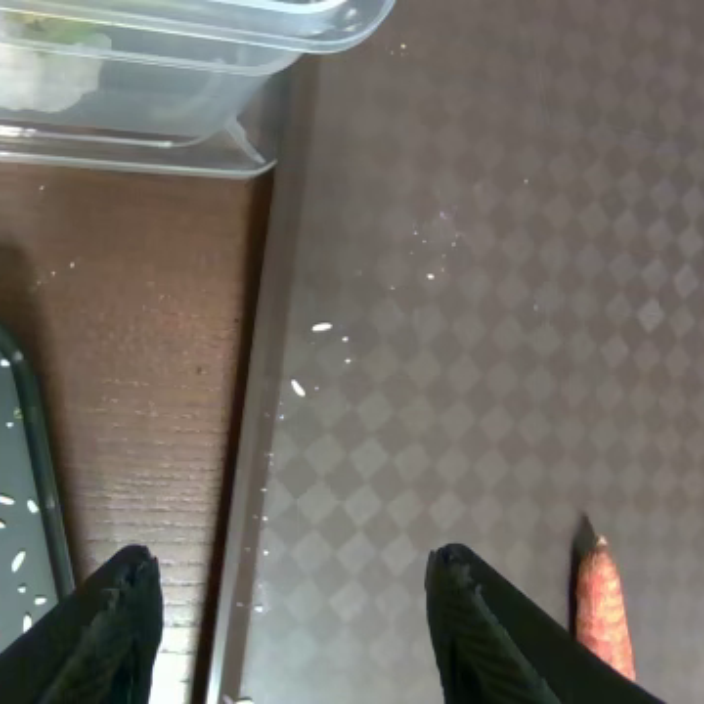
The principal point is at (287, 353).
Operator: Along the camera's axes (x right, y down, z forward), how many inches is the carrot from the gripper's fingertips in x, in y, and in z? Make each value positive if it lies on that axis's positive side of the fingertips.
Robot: (4.9, 3.0, 5.9)
